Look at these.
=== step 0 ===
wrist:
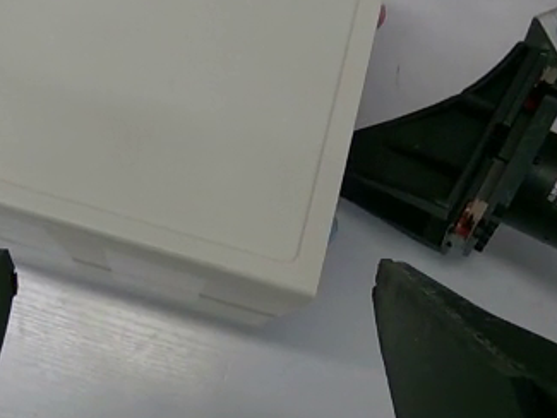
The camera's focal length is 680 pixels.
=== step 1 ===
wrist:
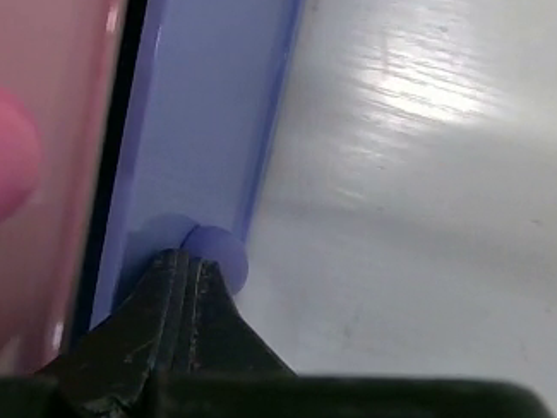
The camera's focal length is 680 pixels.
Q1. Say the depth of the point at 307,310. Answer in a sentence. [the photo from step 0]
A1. The photo places the point at 307,310 at a depth of 41.1 centimetres.

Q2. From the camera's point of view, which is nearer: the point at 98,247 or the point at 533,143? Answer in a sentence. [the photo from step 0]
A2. Of the point at 98,247 and the point at 533,143, the camera is closer to the point at 98,247.

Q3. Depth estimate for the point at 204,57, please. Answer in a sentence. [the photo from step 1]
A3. The point at 204,57 lies at roughly 13.6 centimetres from the camera.

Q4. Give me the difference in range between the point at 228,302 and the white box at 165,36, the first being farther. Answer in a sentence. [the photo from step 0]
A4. The depth of the point at 228,302 minus the depth of the white box at 165,36 comes out to 5.9 centimetres.

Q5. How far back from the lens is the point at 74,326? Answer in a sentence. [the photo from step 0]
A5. From the lens, the point at 74,326 is about 38.5 centimetres away.

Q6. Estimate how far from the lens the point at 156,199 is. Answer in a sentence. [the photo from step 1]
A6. The distance between the lens and the point at 156,199 is 13.3 centimetres.

